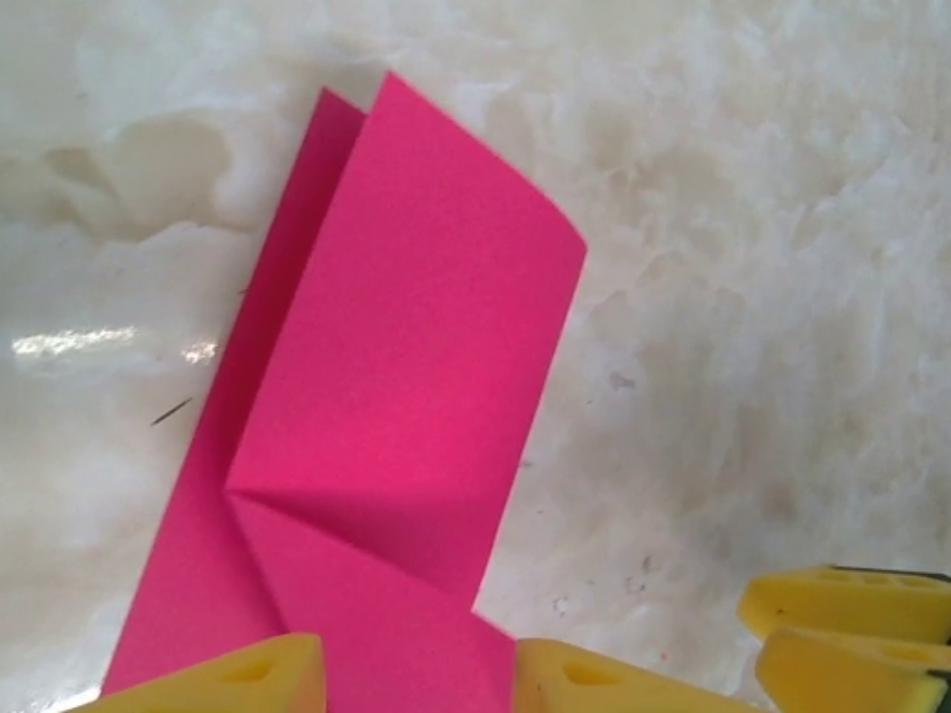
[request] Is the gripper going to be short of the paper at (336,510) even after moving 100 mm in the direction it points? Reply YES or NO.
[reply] NO
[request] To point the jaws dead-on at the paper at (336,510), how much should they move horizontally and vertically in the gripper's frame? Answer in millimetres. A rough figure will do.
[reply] left by 22, down by 33
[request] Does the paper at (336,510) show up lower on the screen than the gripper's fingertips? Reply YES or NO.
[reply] NO
